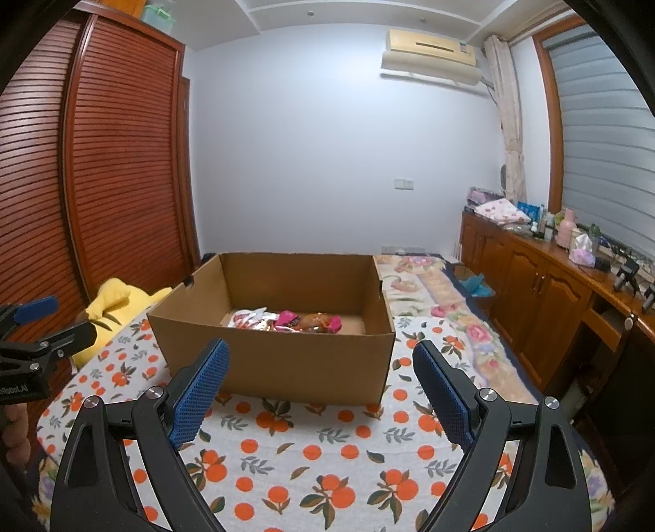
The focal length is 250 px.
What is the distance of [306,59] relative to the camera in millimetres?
1600

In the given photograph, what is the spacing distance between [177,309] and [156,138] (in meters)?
1.089

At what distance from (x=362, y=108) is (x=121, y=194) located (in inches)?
73.30

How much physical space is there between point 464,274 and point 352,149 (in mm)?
1402

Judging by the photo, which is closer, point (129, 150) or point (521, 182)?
point (129, 150)

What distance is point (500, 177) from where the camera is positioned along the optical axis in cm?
184.7

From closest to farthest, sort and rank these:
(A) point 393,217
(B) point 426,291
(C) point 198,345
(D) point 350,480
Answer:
(D) point 350,480, (C) point 198,345, (B) point 426,291, (A) point 393,217

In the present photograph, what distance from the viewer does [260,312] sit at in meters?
0.453

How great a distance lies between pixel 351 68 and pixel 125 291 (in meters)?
2.229

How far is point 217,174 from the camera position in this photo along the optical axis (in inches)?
81.48

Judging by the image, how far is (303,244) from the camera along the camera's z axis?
2.296m

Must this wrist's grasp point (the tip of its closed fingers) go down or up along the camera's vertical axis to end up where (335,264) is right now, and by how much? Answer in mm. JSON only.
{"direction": "up", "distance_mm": 48}

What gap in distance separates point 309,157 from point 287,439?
2.082m

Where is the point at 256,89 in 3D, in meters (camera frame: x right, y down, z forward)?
(-0.566, -1.590, 1.735)

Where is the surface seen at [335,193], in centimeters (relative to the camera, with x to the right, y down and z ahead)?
(12.6, -66.3, 209.0)

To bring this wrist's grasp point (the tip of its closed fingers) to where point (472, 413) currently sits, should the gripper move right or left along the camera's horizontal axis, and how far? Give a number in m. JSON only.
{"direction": "right", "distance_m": 0.048}

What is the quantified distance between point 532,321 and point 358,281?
1317 mm

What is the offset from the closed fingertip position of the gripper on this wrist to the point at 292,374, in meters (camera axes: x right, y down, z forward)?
(-0.034, 0.083, 0.146)

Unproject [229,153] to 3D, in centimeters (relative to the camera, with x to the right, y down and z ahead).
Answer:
(-82.6, -106.1, 198.7)

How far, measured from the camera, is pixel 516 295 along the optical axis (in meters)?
1.243

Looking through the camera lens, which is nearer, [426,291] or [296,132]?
[426,291]

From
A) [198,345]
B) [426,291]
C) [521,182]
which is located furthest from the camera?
[521,182]

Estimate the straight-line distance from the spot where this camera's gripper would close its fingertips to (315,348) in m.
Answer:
0.131

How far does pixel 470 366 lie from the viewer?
33.3 cm

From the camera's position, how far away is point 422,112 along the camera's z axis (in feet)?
5.659

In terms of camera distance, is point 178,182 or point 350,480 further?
point 178,182

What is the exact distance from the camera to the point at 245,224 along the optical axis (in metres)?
2.254
